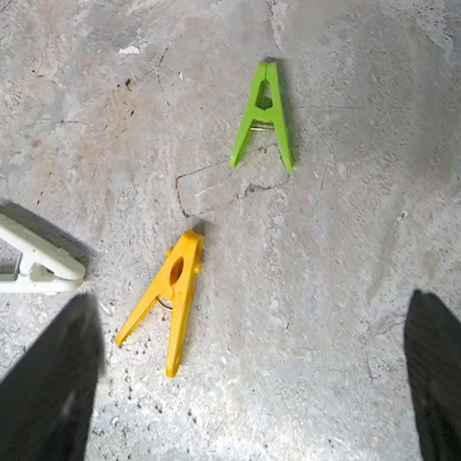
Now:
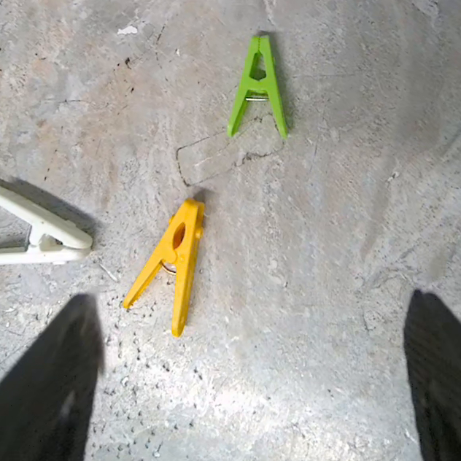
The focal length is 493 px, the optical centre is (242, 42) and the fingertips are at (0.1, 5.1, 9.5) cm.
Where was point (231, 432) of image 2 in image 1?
out of view
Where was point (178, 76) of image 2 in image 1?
[180, 100]
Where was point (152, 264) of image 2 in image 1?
[147, 298]
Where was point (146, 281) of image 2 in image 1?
[141, 316]
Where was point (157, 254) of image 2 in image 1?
[154, 288]
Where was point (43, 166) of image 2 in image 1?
[36, 189]
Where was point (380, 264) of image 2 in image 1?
[386, 308]
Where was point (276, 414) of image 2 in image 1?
out of view
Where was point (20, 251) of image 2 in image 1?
[9, 279]
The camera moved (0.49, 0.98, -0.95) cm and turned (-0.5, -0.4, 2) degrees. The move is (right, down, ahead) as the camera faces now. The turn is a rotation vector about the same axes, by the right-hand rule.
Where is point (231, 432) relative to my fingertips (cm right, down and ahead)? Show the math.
Match in image 1: out of view, so can't triangulate
Estimated depth ~ 22.3 cm
Right of the camera ~ -0.5 cm
Down from the camera ~ 16.5 cm
From the fingertips = (right, down, depth) - fingertips = (-0.5, 16.5, 22.3) - (0.1, 5.1, 9.5) = (-0.6, 11.4, 12.8) cm
Between the fingers? no
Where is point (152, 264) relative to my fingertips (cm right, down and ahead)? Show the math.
Match in image 1: (147, 298)
Lens distortion: small
Corrected for the turn = (147, 298) rotated by (0.5, 0.4, -2) degrees = (160, 295)
Parallax in y = 295 - 264 = 31 px
Pixels from centre = 295 - 42 = 253 px
Depth = (focal length * move down - pixels from centre * move ahead) / parallax = (493 * 0.98 - 253 * (-0.95)) / 31 = (483.14 - (-240.35)) / 31 = 723.49 / 31 = 23.3 cm
Right of the camera ~ -4.3 cm
Down from the camera ~ 9.8 cm
From the fingertips = (right, down, depth) - fingertips = (-4.3, 9.8, 23.3) - (0.1, 5.1, 9.5) = (-4.4, 4.7, 13.8) cm
Between the fingers? no
